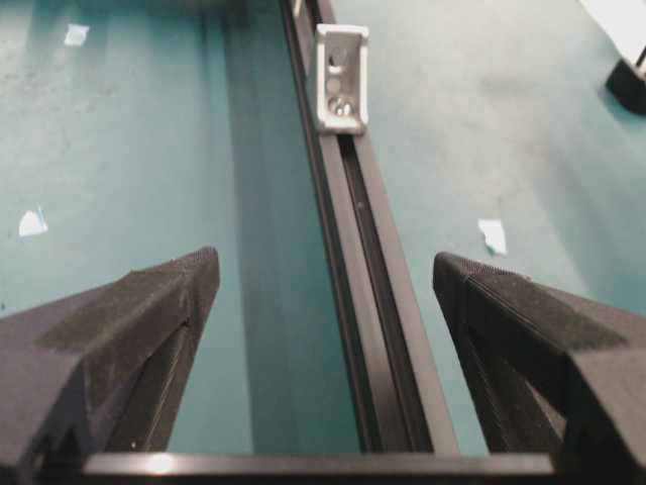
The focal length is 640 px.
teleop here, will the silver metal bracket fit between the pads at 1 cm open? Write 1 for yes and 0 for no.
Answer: 0
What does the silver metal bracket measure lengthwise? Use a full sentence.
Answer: The estimated length of the silver metal bracket is 3.8 cm.
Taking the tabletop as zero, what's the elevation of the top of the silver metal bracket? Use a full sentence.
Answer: The top of the silver metal bracket is 6.3 cm above the tabletop.
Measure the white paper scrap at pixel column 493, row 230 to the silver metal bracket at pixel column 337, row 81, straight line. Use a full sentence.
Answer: A straight line from the white paper scrap at pixel column 493, row 230 to the silver metal bracket at pixel column 337, row 81 would be 8.9 cm long.
